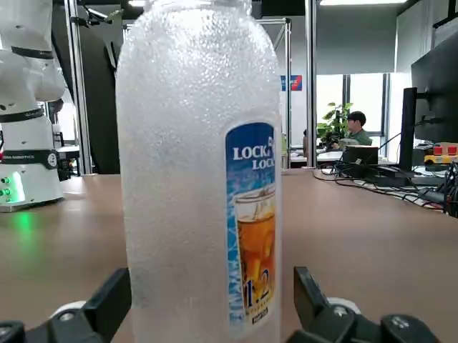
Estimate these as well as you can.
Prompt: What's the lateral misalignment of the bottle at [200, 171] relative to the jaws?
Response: 0.4 centimetres to the left.

